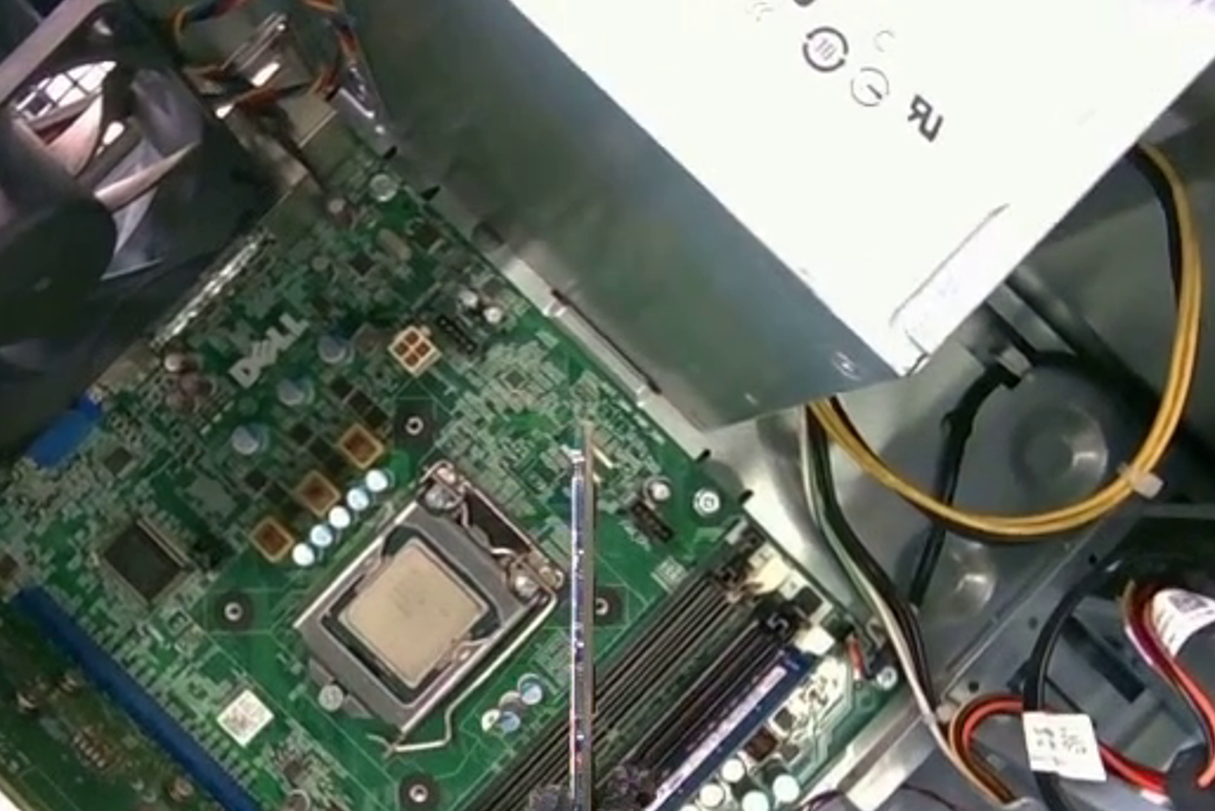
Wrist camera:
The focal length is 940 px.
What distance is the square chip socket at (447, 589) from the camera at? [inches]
Relative to the camera, the square chip socket at (447, 589) sits at a depth of 11 inches.
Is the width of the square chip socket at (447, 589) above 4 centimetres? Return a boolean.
true
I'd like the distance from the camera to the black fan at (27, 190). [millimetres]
Relative to the camera, the black fan at (27, 190) sits at a depth of 163 millimetres.
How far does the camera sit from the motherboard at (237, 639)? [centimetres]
The estimated depth of the motherboard at (237, 639) from the camera is 27 centimetres.
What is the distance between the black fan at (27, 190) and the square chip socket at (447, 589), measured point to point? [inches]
Measured point to point, the black fan at (27, 190) and the square chip socket at (447, 589) are 6 inches apart.
